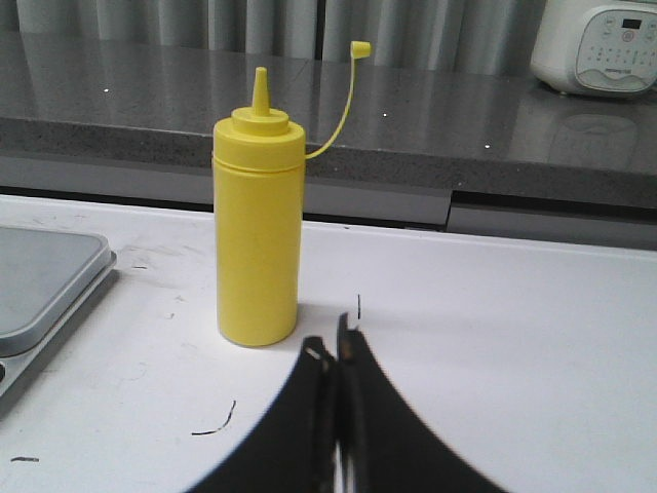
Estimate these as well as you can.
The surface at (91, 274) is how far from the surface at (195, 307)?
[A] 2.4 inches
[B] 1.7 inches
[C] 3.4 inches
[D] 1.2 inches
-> C
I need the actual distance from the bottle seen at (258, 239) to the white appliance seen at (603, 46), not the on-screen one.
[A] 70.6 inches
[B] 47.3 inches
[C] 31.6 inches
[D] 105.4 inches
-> C
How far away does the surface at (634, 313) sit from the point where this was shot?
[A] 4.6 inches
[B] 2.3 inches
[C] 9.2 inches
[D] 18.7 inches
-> D
